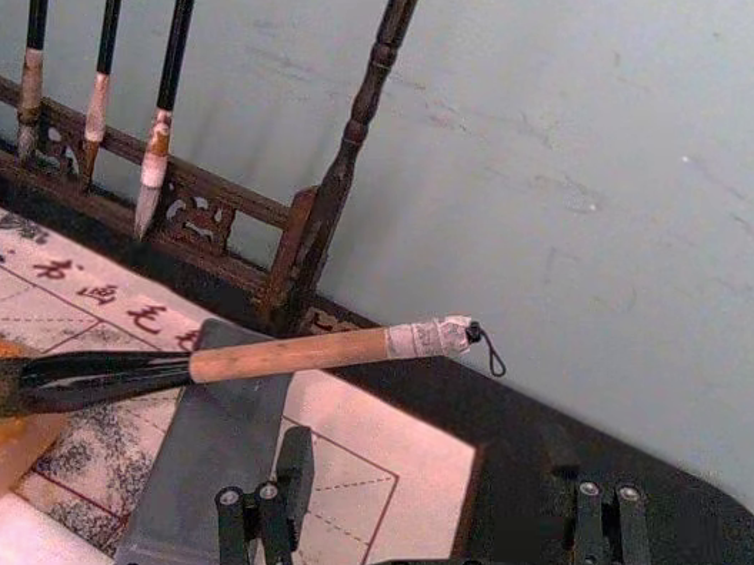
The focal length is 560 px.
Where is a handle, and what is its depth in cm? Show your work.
Pixel: (441, 336)
Endpoints: (191, 365), (466, 333)
Apparent size = √((466 - 191)² + (365 - 333)²) = 277 px
Actual size ≈ 11.1 cm
Distance from the camera = focal length × actual size / apparent size = 560 × 11.1 / 277 = 22.4 cm
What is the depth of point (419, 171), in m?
0.409
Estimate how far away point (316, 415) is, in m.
0.336
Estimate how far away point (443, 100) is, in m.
0.387
